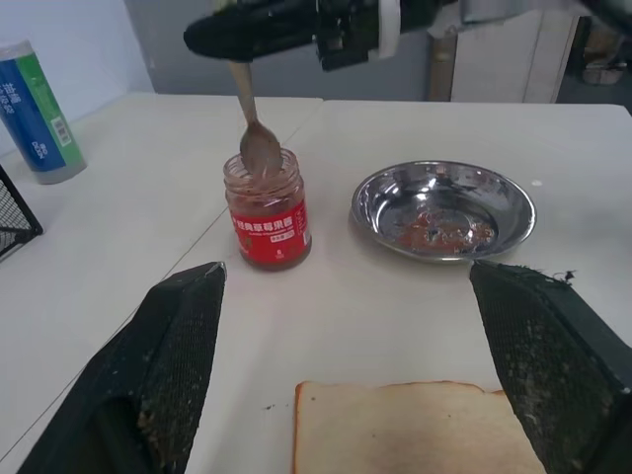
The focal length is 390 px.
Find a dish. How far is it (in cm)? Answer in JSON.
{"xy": [442, 209], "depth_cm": 35.0}
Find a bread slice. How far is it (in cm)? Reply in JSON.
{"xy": [411, 428], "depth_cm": 19.3}
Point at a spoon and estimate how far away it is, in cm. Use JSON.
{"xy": [253, 126], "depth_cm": 25.4}
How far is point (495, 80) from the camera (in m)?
0.86
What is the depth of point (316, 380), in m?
0.23
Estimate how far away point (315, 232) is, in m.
0.35
